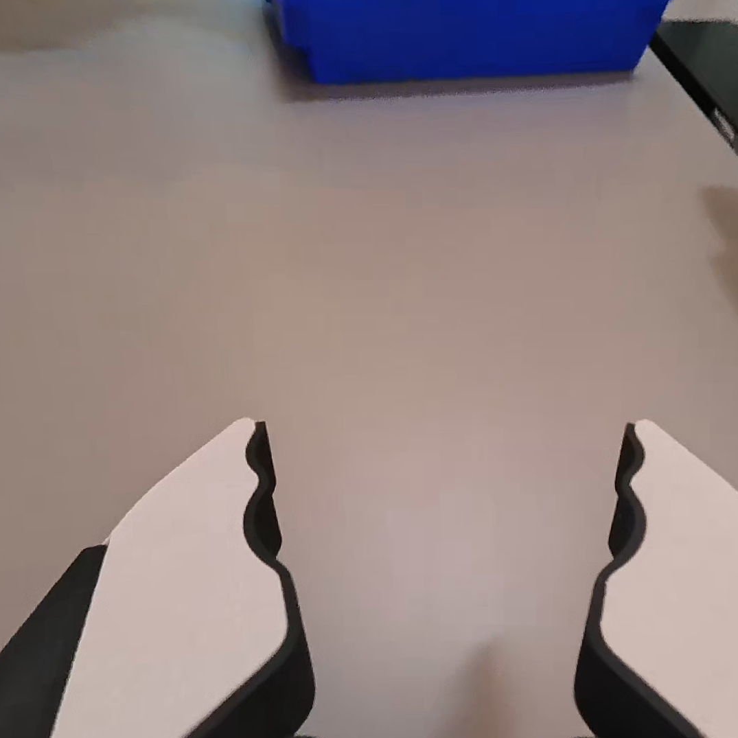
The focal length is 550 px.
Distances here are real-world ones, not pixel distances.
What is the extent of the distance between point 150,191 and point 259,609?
33.0 centimetres

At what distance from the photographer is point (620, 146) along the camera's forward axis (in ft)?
1.344

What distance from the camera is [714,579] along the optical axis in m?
0.071

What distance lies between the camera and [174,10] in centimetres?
48.0

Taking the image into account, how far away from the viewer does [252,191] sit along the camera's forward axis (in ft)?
1.192

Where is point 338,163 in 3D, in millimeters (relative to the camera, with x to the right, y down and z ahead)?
(-14, -125, 383)

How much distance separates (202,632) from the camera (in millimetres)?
72

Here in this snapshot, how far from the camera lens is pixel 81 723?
0.062 m

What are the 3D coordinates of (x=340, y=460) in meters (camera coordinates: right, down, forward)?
(-0.011, 0.045, 0.255)

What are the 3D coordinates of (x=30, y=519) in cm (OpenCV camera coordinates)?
(-13.4, 6.4, 23.8)

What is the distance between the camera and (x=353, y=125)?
1.342ft

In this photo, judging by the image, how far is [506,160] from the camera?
39.4 cm

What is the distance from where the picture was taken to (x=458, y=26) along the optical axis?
0.414 meters
